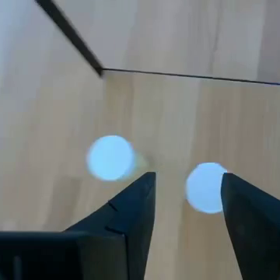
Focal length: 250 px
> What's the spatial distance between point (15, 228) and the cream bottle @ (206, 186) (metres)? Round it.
~0.23 metres
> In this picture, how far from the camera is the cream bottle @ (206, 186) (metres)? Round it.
~0.13 metres
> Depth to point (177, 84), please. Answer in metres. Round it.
~0.22 metres
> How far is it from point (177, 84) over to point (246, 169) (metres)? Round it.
~0.09 metres
